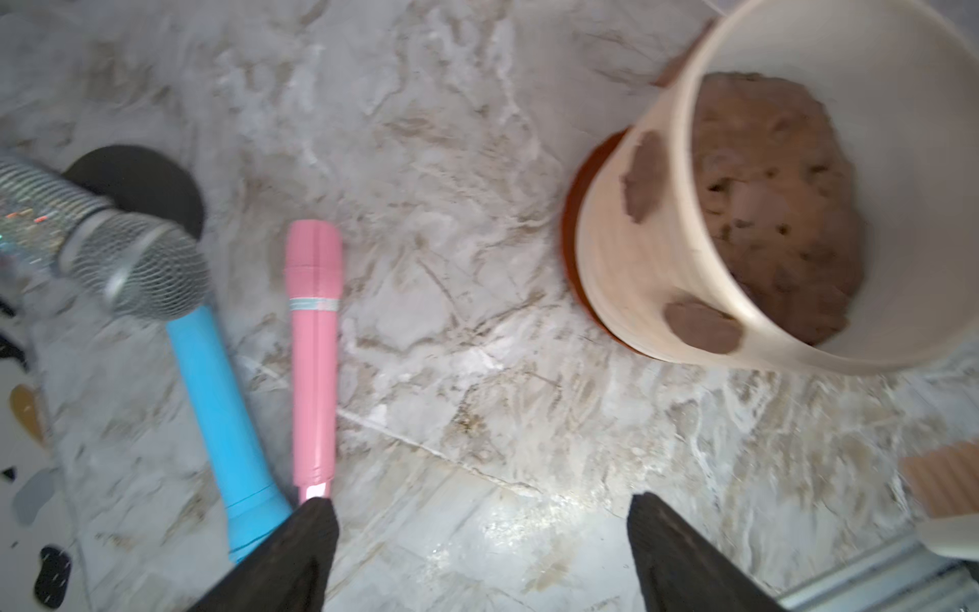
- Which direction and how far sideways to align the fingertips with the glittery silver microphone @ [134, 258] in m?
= 0.160 left
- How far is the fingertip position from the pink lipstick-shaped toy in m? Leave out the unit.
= 0.249
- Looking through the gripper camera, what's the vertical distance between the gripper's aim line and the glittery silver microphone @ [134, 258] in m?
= 0.041 up
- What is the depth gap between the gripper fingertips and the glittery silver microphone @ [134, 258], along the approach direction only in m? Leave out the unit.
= 0.090
